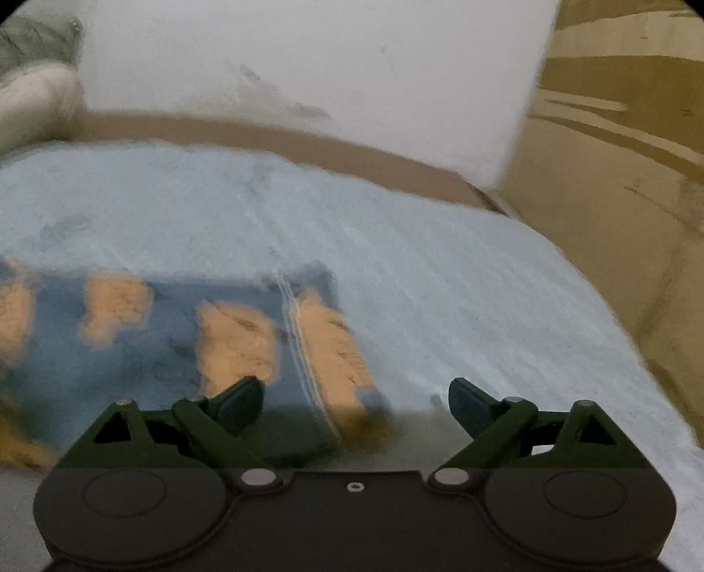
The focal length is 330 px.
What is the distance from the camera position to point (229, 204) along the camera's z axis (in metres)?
0.338

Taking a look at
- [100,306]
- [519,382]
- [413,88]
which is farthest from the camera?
[413,88]

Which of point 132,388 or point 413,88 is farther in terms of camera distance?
point 413,88

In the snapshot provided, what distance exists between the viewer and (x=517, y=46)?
0.895 meters

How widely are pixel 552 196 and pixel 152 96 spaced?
5.656 ft

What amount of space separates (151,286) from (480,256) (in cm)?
35.7

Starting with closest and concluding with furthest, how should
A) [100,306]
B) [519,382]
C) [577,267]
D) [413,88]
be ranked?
[100,306] → [519,382] → [577,267] → [413,88]

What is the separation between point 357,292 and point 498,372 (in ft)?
0.427

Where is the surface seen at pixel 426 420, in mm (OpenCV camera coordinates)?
(40, 69, 181)

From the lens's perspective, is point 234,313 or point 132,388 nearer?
point 132,388

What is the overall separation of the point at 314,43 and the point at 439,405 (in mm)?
1371

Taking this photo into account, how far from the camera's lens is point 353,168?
87.3 cm

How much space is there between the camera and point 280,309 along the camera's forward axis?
8.72 inches

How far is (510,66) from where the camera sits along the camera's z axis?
95.4 cm

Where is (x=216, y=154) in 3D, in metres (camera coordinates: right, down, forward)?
(-0.245, -0.259, 0.493)

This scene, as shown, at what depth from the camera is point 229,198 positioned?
350 mm

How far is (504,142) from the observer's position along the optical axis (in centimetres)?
114.9

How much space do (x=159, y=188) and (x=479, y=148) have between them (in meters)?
1.229

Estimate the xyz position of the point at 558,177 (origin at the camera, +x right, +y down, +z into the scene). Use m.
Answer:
(0.589, -0.368, 0.779)

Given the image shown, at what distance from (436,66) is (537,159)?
54.0 centimetres

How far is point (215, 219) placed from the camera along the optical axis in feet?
1.017

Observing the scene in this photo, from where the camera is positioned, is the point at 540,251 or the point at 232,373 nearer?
the point at 232,373

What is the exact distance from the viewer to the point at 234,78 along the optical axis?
1.086 metres
